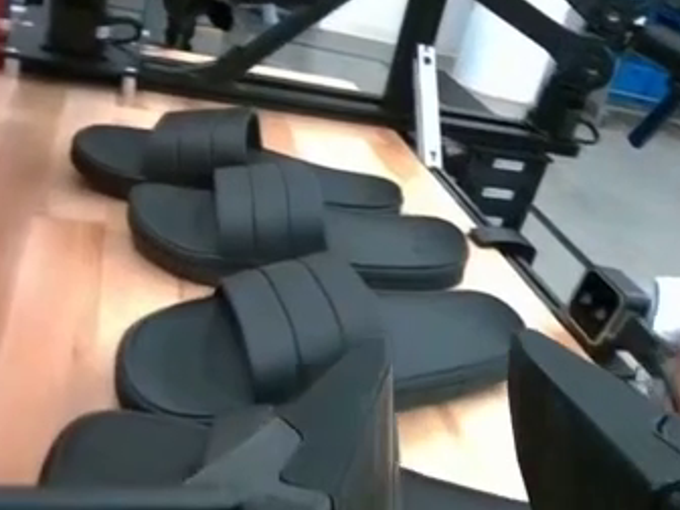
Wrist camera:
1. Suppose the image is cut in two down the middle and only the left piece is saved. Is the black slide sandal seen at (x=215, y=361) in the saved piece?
Yes.
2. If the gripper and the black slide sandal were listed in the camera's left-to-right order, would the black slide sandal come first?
Yes.
